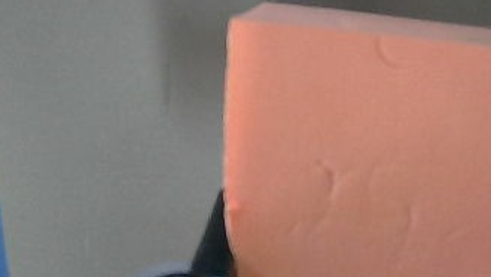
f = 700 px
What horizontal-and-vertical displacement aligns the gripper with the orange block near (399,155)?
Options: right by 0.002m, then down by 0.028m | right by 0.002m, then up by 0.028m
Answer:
right by 0.002m, then up by 0.028m
